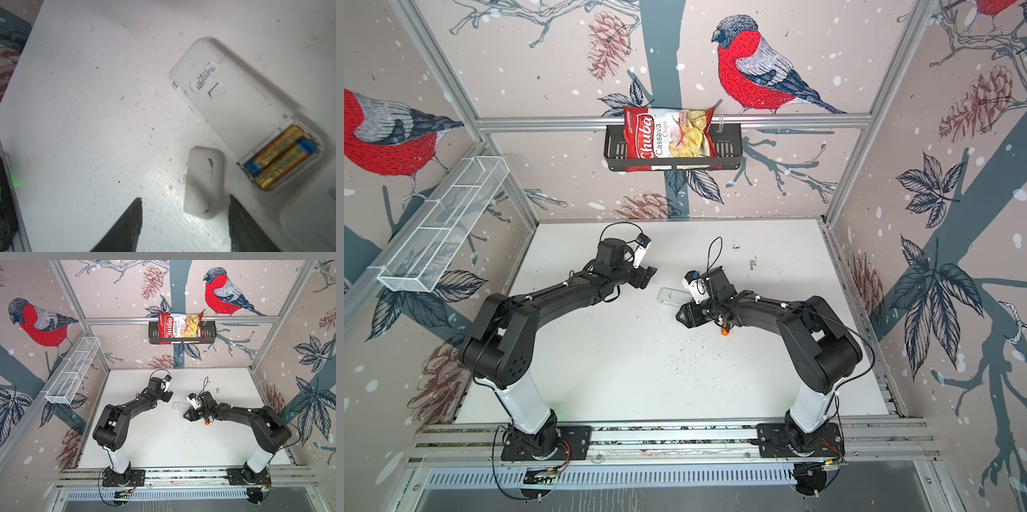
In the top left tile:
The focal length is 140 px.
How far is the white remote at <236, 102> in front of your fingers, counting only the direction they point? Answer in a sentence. In the pointing direction, the distance still to close between the jaws and the white remote at <236, 102> is 4.4 centimeters.
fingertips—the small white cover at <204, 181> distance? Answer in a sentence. Measured at the fingertips, my distance to the small white cover at <204, 181> is 3.1 centimeters.
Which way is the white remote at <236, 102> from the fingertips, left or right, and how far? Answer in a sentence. The off-center distance of the white remote at <236, 102> from the gripper centerline is 4.1 centimeters to the right.
